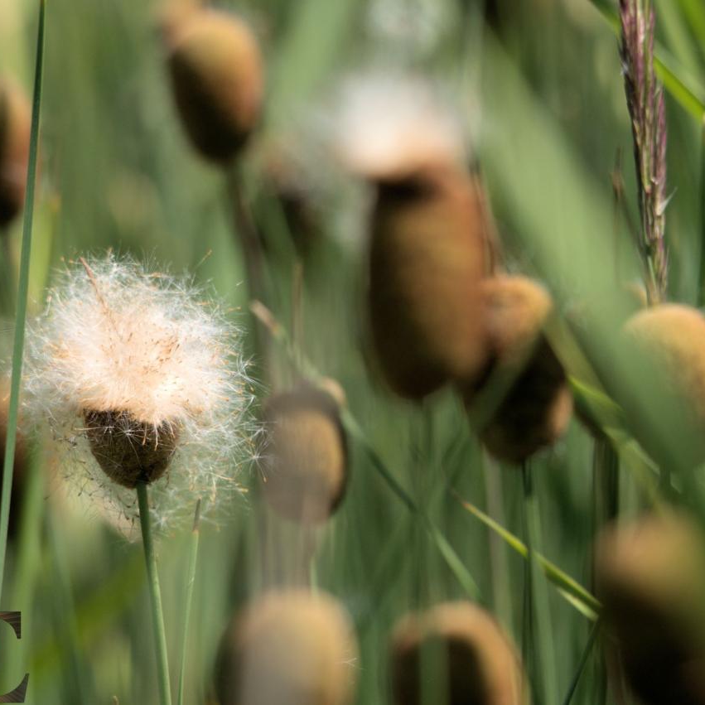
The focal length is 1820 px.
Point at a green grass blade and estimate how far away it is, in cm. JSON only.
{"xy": [548, 565], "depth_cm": 34.7}
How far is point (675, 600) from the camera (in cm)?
27.5
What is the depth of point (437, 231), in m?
0.316
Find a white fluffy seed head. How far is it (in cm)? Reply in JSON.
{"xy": [142, 382], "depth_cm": 32.1}
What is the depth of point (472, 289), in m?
0.321
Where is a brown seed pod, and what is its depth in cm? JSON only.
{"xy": [427, 277], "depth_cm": 31.5}
